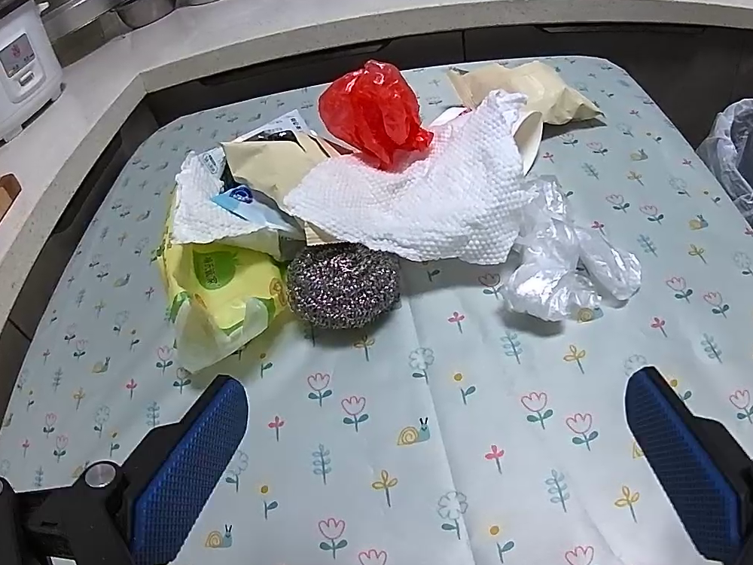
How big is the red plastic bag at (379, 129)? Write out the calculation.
Physical size ≈ 8.4 cm
Edges: (348, 71), (401, 168)
Size in pixels = √((401 − 348)² + (168 − 71)²) = 111 px
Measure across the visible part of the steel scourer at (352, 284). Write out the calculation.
Physical size ≈ 7.3 cm
Edges: (287, 289), (399, 282)
Size in pixels = √((399 − 287)² + (289 − 282)²) = 112 px
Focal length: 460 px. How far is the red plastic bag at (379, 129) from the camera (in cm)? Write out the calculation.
Depth = focal length × physical size ÷ size in pixels = 460 × 8.4 ÷ 111 = 34.8 cm
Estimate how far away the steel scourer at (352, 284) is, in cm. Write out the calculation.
Depth = focal length × physical size ÷ size in pixels = 460 × 7.3 ÷ 112 = 30.0 cm
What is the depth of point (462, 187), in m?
0.311
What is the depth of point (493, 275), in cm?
32.7
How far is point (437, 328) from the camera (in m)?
0.301
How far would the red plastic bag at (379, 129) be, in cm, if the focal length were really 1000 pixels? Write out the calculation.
Depth = focal length × physical size ÷ size in pixels = 1000 × 8.4 ÷ 111 = 75.7 cm
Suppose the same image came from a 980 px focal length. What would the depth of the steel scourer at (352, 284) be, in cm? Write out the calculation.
Depth = focal length × physical size ÷ size in pixels = 980 × 7.3 ÷ 112 = 63.9 cm
